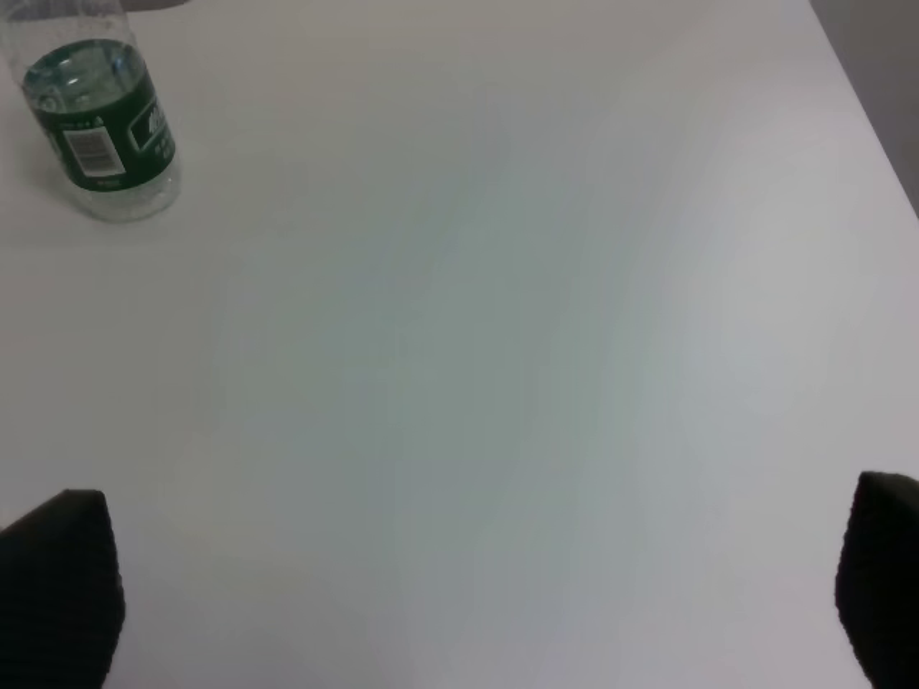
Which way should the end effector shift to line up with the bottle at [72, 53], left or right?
left
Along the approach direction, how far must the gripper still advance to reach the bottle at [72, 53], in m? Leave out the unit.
0.306
